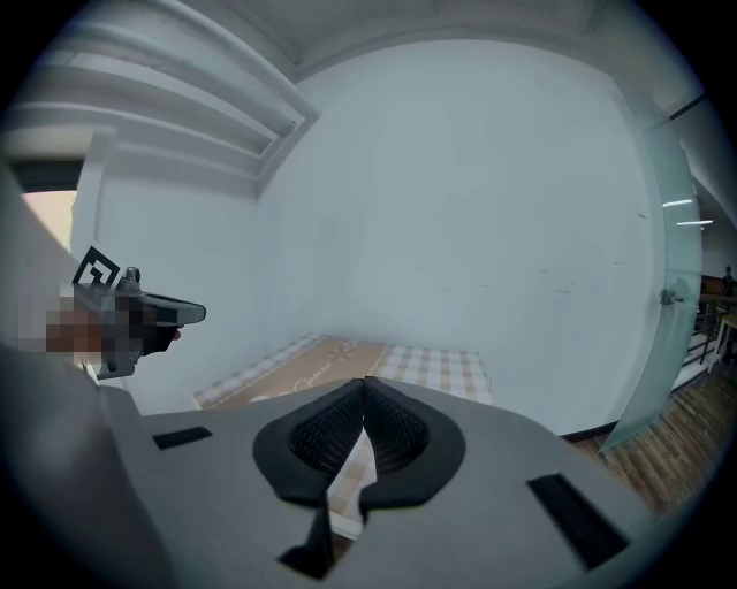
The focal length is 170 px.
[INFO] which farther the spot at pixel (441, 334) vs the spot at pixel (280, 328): spot at pixel (280, 328)
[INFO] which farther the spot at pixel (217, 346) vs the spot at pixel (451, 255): spot at pixel (217, 346)
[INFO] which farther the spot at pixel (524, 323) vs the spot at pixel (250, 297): spot at pixel (250, 297)
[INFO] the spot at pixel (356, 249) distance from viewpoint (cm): 81
